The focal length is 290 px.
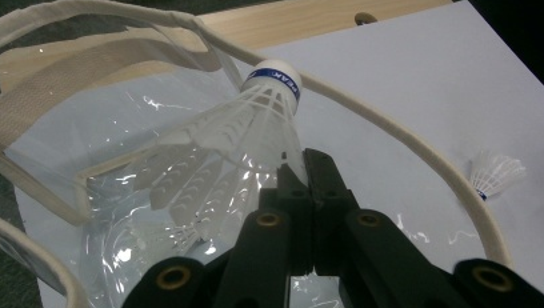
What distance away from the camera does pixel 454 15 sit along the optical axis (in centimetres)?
55.8

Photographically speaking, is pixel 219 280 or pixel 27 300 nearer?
pixel 219 280

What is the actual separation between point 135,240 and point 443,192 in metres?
0.383

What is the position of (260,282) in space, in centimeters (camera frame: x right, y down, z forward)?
(-0.2, 2.4, 5.3)

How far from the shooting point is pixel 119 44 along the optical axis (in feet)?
0.710

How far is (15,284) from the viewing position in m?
0.826

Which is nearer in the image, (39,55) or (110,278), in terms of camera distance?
(110,278)

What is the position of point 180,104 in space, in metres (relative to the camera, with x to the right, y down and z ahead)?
(-0.111, -0.060, 0.349)

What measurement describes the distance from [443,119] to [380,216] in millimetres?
445

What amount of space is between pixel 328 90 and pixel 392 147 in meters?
0.289

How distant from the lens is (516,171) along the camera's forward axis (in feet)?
1.200

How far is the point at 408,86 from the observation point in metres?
0.454

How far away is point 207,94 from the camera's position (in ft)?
1.196

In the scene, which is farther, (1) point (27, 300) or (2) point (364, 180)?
(1) point (27, 300)

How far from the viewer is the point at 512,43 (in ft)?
1.939

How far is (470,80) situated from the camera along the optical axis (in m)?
0.494

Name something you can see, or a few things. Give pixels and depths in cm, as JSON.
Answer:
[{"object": "white shuttlecock", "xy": [247, 122], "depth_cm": 12.2}]

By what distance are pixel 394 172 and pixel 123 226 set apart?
328 mm
